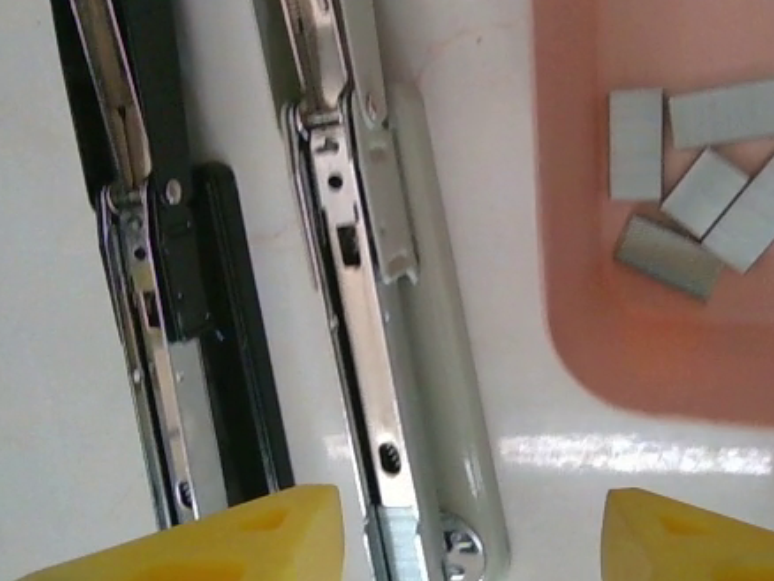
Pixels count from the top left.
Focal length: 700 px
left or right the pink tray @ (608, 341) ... right
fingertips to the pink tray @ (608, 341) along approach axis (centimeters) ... 6
